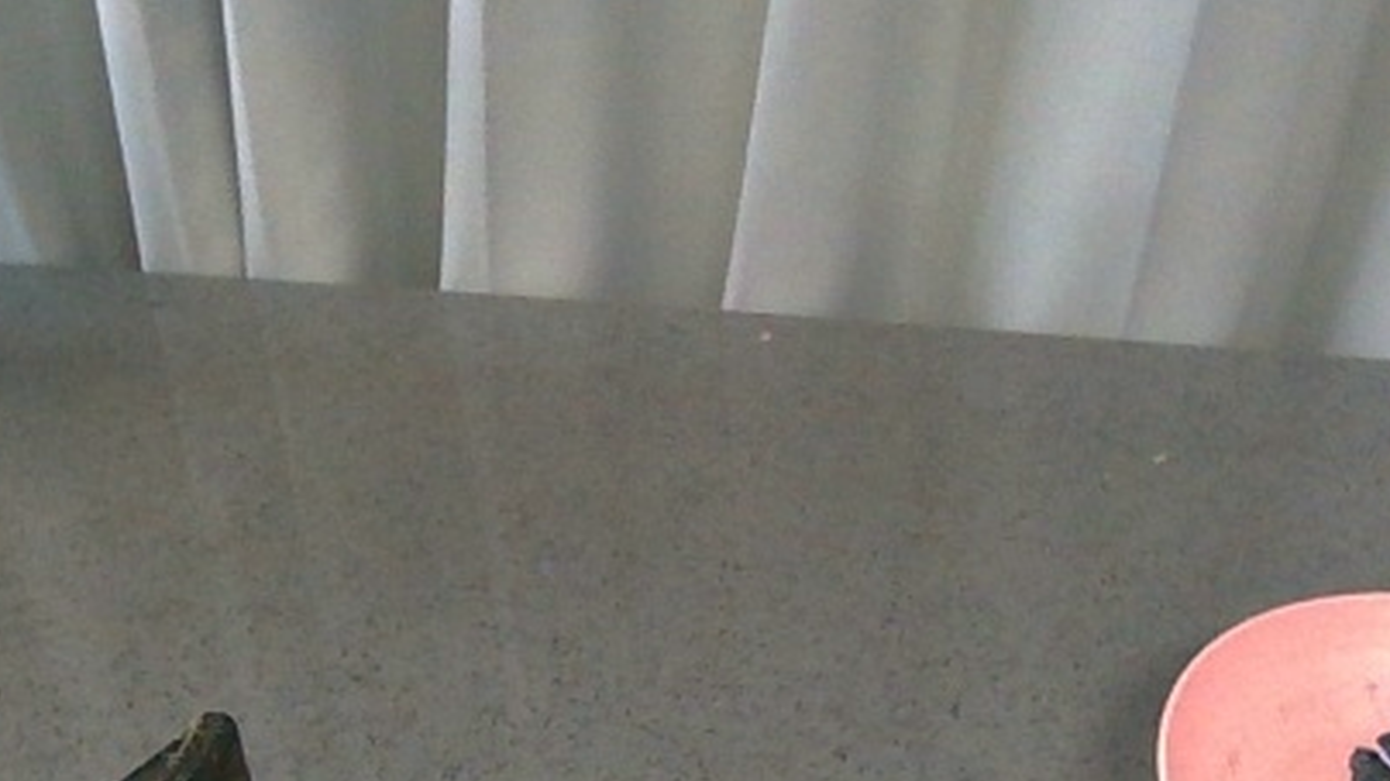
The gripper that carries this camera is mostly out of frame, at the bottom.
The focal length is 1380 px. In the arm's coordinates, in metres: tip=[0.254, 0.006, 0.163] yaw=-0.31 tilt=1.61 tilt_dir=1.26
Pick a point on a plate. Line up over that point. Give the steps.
Plate: at (1271, 713)
Going straight down, the gripper lands: below the picture
Gap right in the picture ≈ 0.199 m
Gap up in the picture ≈ 0.286 m
Picture right, in the arm's axes = (cos(yaw), sin(yaw)) = (cos(-0.31), sin(-0.31)) = (0.952, -0.305)
Picture up, in the arm's axes = (-sin(yaw), cos(yaw)) = (0.305, 0.952)
Move = gap right × picture right + gap up × picture up = 0.199 × (0.952, -0.305) + 0.286 × (0.305, 0.952) = (0.277, 0.212) m
Target = tip + move = (0.254, 0.006) + (0.277, 0.212) = (0.531, 0.218) m
Distance to move = √(0.277² + 0.212²) = 0.349 m
Lined up before moving (within 0.02 m)? 0.349 ≥ 0.02, so no
